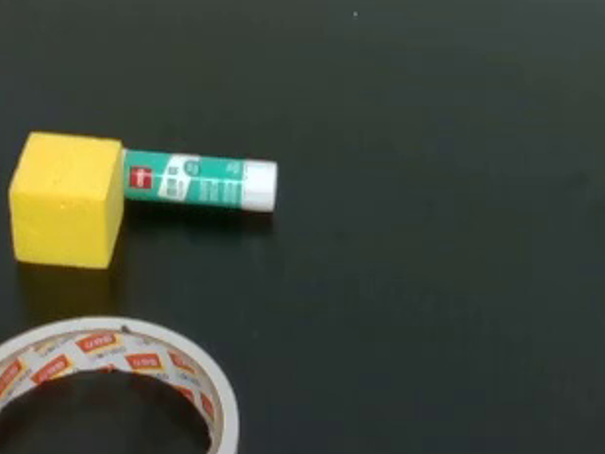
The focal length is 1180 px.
For this image, determine the depth of pixel x=509, y=14. Use centimetres. Roughly is fine. Write numbers in words.
Answer: sixty-four centimetres
Guess how far pixel x=323, y=236 is from the lens. Use centimetres. Roughly is fine. Write numbers in words.
Answer: fifty centimetres
How much more depth does pixel x=566, y=12 have than pixel x=158, y=421 (centimetres)? Roughly is fine. Write numbers in words.
Answer: twenty-three centimetres
how far between pixel x=545, y=325 and pixel x=158, y=71
Use centimetres. Roughly is fine. Write numbers in words.
Answer: twenty-three centimetres
Do you think pixel x=158, y=71 or pixel x=543, y=323 is closer to the camera?
Answer: pixel x=543, y=323
Estimate the distance from the camera to pixel x=545, y=325. Use centimetres. Roughly is fine. Write numbers in words.
Answer: forty-seven centimetres
